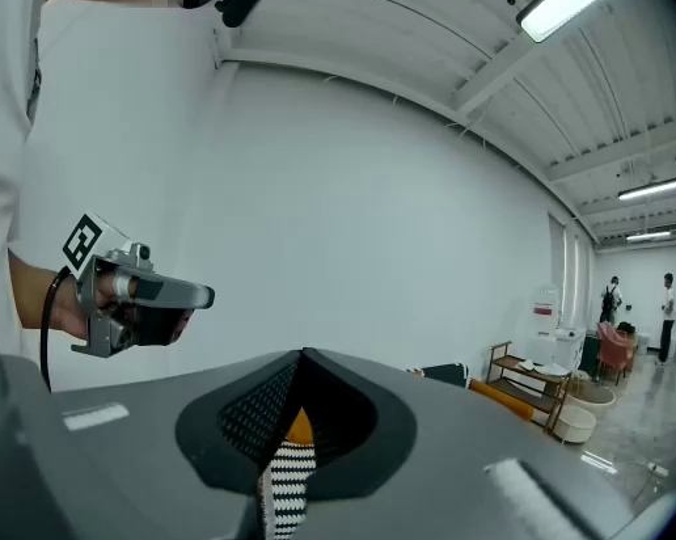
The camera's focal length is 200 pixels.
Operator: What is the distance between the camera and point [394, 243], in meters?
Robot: roughly 1.316m
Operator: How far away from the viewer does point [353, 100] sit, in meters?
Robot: roughly 1.244m
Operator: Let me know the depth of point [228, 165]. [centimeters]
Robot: roughly 95.7cm
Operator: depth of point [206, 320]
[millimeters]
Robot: roughly 918mm
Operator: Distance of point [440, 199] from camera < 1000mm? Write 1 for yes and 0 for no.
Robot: 0
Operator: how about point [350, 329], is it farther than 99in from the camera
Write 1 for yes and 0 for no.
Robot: 0
